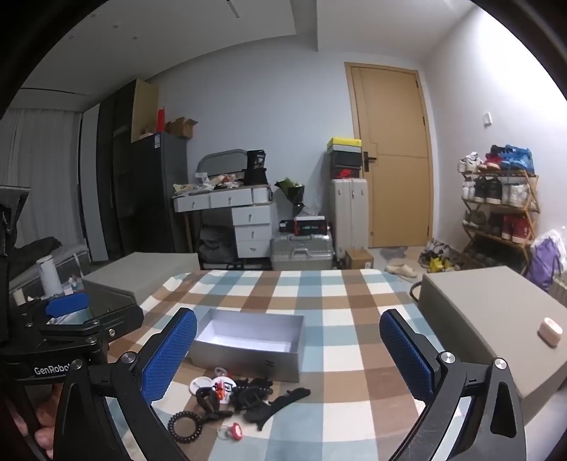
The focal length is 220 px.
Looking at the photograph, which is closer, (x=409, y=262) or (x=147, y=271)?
(x=147, y=271)

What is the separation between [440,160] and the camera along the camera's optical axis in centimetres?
188.0

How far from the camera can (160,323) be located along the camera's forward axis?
1.423ft

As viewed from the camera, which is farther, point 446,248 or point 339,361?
point 446,248

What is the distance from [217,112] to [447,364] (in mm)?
2698

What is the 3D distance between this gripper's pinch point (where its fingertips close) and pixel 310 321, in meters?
0.34

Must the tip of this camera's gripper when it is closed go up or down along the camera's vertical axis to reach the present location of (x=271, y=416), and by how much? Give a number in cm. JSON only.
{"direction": "down", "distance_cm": 18.7}

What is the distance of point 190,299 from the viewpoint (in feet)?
1.82

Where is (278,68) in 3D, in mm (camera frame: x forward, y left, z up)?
(1861, 123, 1999)

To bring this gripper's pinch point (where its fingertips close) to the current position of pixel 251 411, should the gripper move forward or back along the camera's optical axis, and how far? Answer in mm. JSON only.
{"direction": "forward", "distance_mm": 85}

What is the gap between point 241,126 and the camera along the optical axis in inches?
82.22

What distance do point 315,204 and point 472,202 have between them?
4.391 ft

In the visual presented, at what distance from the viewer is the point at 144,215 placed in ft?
6.41

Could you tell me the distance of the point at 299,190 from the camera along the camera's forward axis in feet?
6.61

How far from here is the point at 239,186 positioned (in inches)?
74.05

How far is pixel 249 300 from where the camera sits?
1.799ft

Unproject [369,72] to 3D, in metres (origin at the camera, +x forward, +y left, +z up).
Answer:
(1.761, -0.901, 1.970)

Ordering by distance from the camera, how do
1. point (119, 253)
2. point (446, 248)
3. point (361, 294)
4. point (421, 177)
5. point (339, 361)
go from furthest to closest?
point (119, 253) → point (421, 177) → point (446, 248) → point (361, 294) → point (339, 361)

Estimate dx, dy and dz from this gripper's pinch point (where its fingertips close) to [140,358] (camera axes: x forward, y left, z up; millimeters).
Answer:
(-67, 59, -7)

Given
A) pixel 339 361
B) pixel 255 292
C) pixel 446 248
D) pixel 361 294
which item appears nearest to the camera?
pixel 339 361

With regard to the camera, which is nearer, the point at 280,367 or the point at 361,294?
the point at 280,367

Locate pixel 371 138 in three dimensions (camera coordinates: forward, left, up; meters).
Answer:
(1.998, -0.871, 1.140)

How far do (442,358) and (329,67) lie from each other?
2.71 meters

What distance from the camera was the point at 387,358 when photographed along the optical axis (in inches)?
12.06

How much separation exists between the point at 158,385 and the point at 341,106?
249.3 cm

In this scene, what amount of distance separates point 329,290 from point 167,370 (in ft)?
1.75

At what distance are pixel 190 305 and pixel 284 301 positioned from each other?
0.25 m
